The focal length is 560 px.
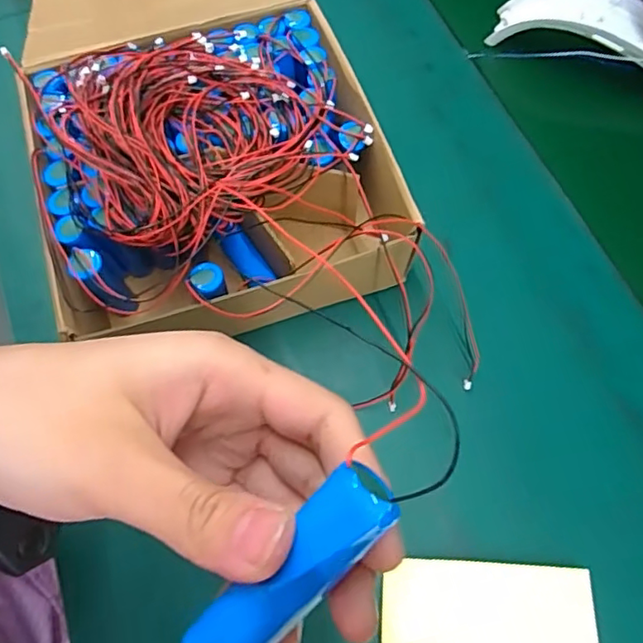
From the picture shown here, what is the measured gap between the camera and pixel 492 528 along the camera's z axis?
0.323m

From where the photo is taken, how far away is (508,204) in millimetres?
415

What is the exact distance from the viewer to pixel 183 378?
0.537 feet

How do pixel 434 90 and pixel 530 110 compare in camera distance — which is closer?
pixel 434 90

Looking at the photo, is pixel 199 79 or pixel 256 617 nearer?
pixel 256 617

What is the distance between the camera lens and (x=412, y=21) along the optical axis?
1.502 feet

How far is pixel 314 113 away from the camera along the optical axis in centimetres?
33.7

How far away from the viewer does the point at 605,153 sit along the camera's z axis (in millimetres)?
485

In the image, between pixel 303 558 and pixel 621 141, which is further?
pixel 621 141

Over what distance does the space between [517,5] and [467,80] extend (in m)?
0.092

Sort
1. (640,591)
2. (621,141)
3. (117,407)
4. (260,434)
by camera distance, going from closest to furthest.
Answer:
(117,407) < (260,434) < (640,591) < (621,141)

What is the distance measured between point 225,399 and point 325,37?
29.1 centimetres

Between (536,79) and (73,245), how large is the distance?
16.15 inches

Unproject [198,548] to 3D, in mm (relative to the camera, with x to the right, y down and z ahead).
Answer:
(-30, 55, 142)

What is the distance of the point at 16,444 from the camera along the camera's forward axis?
15.3 cm

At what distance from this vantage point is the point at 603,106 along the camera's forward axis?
472mm

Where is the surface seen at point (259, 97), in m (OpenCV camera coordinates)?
(-0.039, -0.140, 0.343)

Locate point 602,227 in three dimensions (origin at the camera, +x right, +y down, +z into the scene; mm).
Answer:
(251, -84, 499)

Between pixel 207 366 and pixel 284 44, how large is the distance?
0.281 meters

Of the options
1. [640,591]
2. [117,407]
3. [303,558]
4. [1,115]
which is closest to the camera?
[303,558]

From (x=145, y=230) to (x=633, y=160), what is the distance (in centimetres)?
41.3

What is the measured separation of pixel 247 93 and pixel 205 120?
3.1 centimetres

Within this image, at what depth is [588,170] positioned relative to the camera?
497mm
